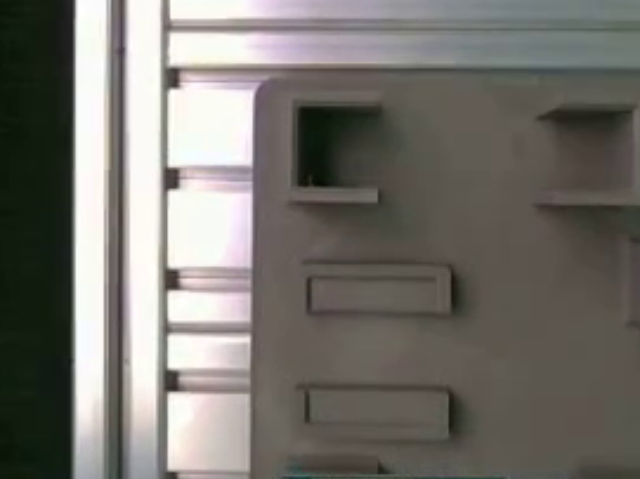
Q: Compute the depth of the grey block at 530,315 in camera coordinates. (in millimetres) Leave out the unit.
A: 359
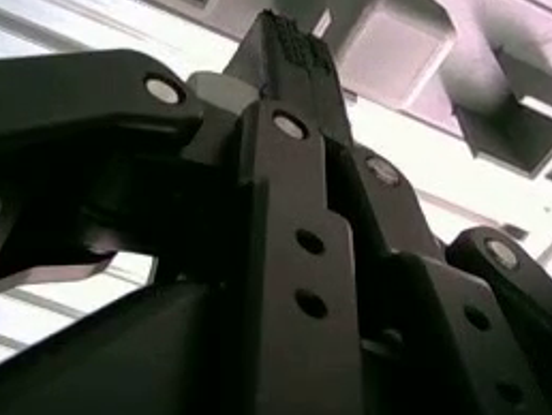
Q: Compute the depth of the surface at 161,349 in camera coordinates. (in millimetres) Leave out the unit.
A: 81
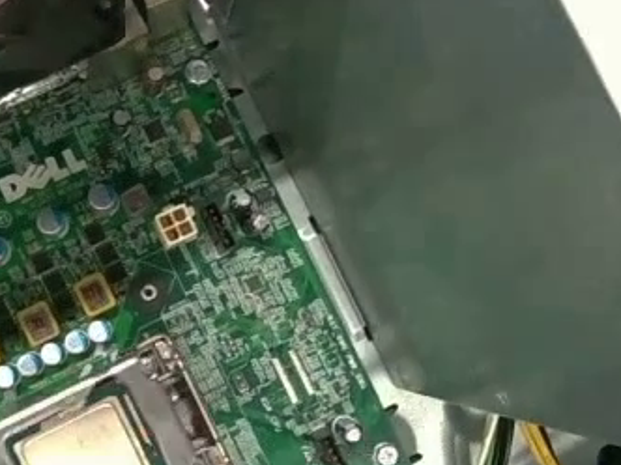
Q: Compute the depth of the cpu at 88,464 in camera coordinates. (in millimetres) Leave out the unit.
A: 205
